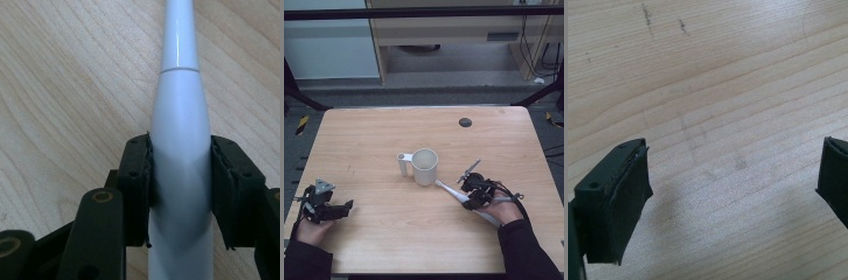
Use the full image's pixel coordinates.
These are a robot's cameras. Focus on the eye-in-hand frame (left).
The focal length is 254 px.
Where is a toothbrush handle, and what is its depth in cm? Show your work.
Location: (180, 134)
Opposite edges: (154, 175), (209, 175)
Size in pixels = 209 − 154 = 55 px
Actual size ≈ 1.9 cm
Depth = focal length × actual size / size in pixels = 254 × 1.9 / 55 = 8.8 cm
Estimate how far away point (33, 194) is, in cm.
11.2
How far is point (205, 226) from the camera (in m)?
0.09
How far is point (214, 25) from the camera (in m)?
0.11
